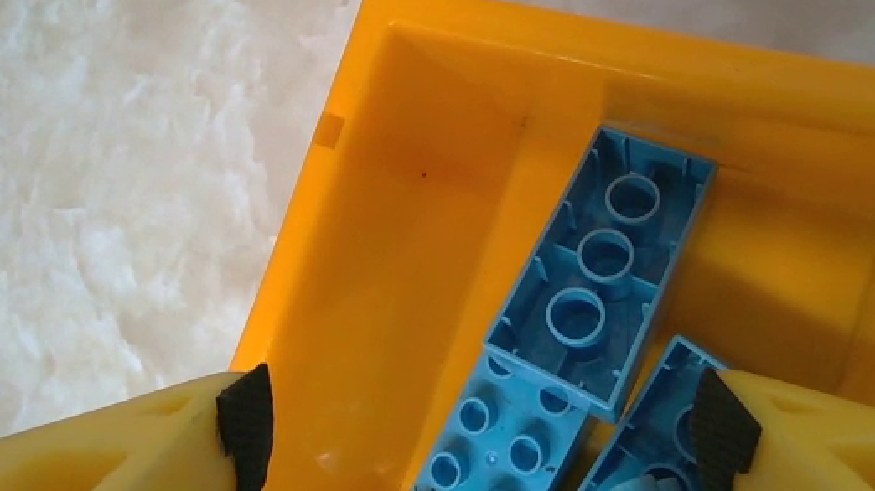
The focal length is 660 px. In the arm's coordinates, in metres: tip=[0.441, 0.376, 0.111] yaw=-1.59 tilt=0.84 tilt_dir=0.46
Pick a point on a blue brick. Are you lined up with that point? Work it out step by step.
Blue brick: at (574, 325)
Spot straight below the gripper: (600, 383)
Error right in the image ≈ -0.007 m
Error up in the image ≈ 0.012 m
Image right, in the arm's axes = (cos(yaw), sin(yaw)) = (cos(-1.59), sin(-1.59)) = (-0.019, -1.000)
Image up, in the arm's axes = (-sin(yaw), cos(yaw)) = (1.000, -0.019)
Move = error right × image right + error up × image up = -0.007 × (-0.019, -1.000) + 0.012 × (1.000, -0.019) = (0.012, 0.007) m
Goal = tip + move = (0.441, 0.376) + (0.012, 0.007) = (0.453, 0.383) m
Length of the move = √(0.012² + 0.007²) = 0.014 m
Lined up (within 0.02 m)? 0.014 < 0.02, so yes
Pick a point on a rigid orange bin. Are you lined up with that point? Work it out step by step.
Rigid orange bin: at (847, 265)
Spot straight below the gripper: (600, 383)
Error right in the image ≈ 0.052 m
Error up in the image ≈ 0.026 m
Image right, in the arm's axes = (cos(yaw), sin(yaw)) = (cos(-1.59), sin(-1.59)) = (-0.019, -1.000)
Image up, in the arm's axes = (-sin(yaw), cos(yaw)) = (1.000, -0.019)
Move = error right × image right + error up × image up = 0.052 × (-0.019, -1.000) + 0.026 × (1.000, -0.019) = (0.025, -0.052) m
Goal = tip + move = (0.441, 0.376) + (0.025, -0.052) = (0.466, 0.324) m
Length of the move = √(0.025² + (-0.052)²) = 0.058 m
Lined up (within 0.02 m)? 0.058 ≥ 0.02, so no
